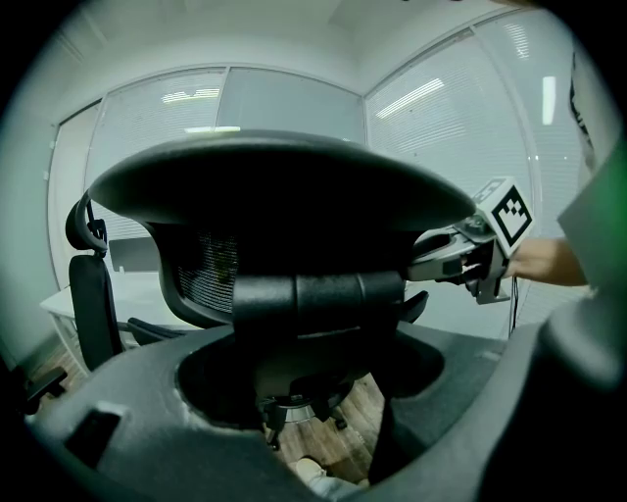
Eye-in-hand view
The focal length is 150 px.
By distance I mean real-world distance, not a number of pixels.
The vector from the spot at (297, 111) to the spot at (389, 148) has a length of 33.0 in.
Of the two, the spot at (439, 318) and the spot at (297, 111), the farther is the spot at (297, 111).
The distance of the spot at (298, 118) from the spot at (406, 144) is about 35.0 in.
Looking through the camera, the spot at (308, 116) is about 39.8 in away.
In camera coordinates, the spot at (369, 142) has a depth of 48.0 in.
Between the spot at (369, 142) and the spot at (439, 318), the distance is 63.4 in.
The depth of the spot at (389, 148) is 41.0 in.
